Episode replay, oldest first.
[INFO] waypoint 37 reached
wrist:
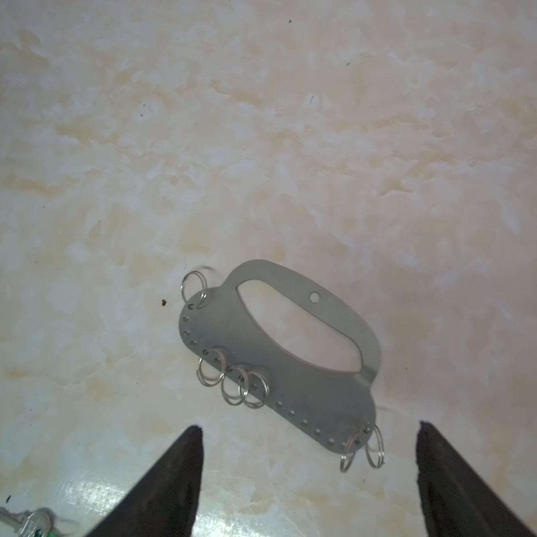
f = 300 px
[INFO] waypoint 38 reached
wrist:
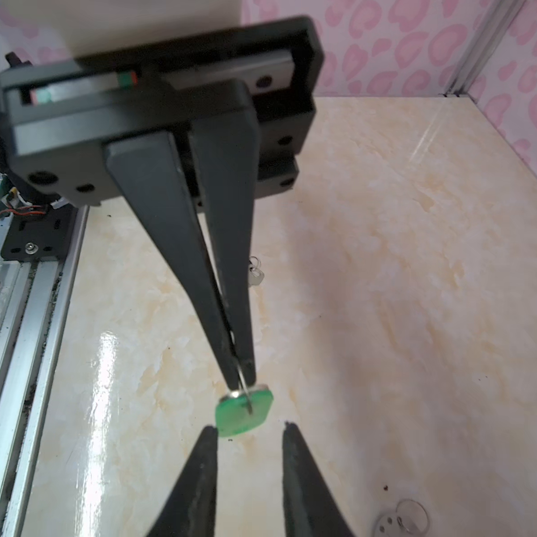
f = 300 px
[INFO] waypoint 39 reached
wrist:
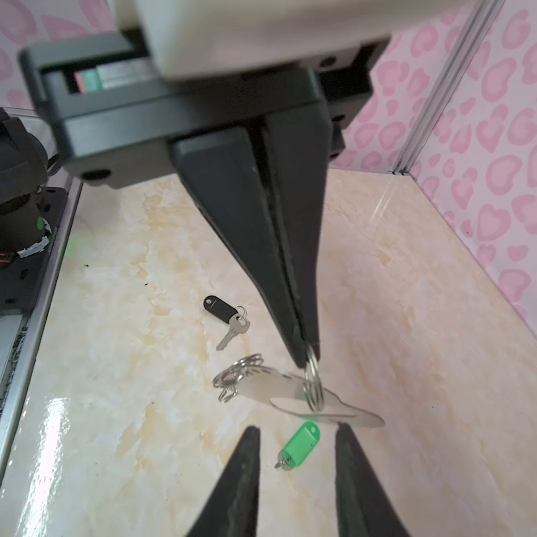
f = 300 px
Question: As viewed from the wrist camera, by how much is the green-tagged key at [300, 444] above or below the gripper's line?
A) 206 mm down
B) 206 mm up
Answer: A

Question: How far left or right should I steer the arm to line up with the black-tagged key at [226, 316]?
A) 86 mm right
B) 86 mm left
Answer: B

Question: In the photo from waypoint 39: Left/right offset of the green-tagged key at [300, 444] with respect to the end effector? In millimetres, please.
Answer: 6 mm right.

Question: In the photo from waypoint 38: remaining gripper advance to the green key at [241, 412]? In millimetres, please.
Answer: 11 mm.

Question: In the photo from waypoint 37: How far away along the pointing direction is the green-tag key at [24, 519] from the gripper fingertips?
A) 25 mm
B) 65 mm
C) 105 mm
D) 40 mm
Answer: D

